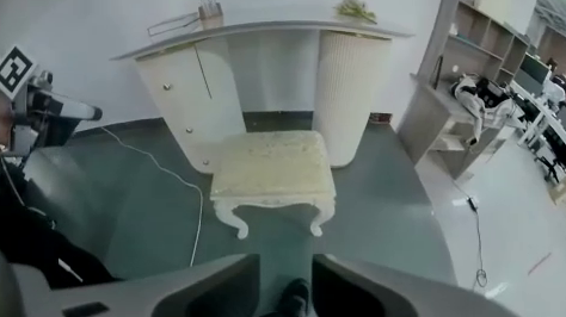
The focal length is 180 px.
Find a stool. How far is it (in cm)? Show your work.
Location: (268, 162)
Edges: (211, 187), (333, 181)
Size in the image = sqrt((333 - 211)**2 + (187 - 181)**2) = 122 px
Physical size ~ 35.4 cm
Distance = focal length * physical size / size in the image = 180 * 35.4 / 122 = 52.2 cm
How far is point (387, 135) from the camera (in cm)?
128.4
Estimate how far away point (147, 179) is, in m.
1.020
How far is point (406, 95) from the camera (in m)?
1.173
